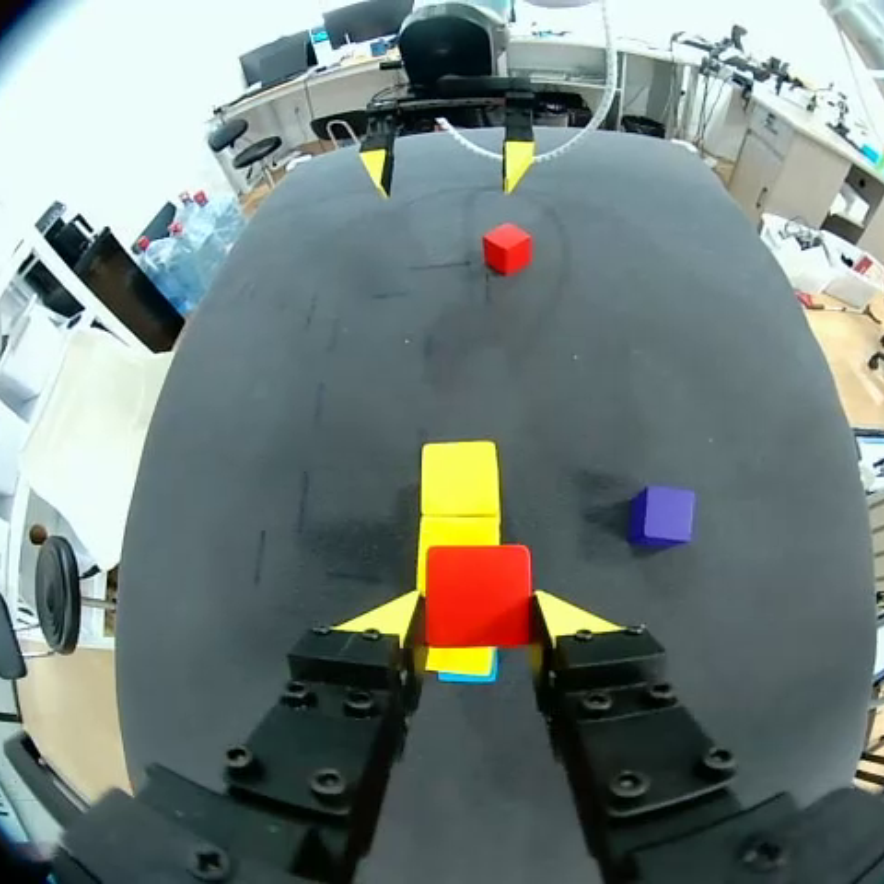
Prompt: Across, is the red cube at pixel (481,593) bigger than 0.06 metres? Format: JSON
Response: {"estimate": false}

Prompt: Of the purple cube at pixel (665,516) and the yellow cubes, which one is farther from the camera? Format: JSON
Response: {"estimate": "purple cube"}

